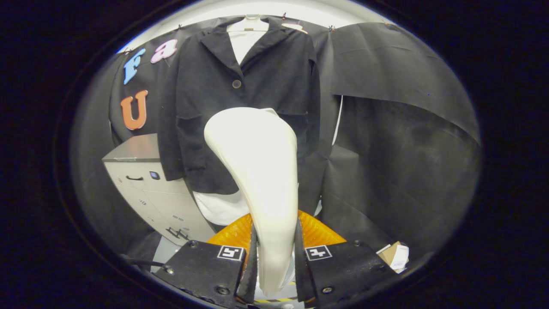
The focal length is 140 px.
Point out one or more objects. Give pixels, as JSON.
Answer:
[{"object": "white shirt", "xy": [218, 207]}, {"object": "hanger", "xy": [248, 23]}, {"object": "garment steamer", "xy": [257, 171]}, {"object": "small cardboard box", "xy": [394, 255]}, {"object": "pale cabinet", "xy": [142, 180]}, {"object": "button", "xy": [236, 84]}]

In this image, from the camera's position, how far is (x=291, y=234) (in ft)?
0.320

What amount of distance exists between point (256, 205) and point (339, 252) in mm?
76

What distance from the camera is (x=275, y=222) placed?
3.88 inches

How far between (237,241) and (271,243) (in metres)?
0.029

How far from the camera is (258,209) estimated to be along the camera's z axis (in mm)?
104

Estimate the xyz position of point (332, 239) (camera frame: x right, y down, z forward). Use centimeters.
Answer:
(4.0, 7.2, 8.0)

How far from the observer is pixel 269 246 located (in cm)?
9.0

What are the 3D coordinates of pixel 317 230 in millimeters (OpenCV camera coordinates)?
(32, 71, 97)

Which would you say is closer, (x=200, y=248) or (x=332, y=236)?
(x=200, y=248)

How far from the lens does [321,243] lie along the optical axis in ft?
0.253

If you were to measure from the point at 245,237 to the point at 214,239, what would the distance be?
25 millimetres

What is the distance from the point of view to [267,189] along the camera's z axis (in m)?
0.108

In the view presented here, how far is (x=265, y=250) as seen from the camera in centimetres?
8.9

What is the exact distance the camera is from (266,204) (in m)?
0.104

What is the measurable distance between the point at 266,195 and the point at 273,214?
0.019m
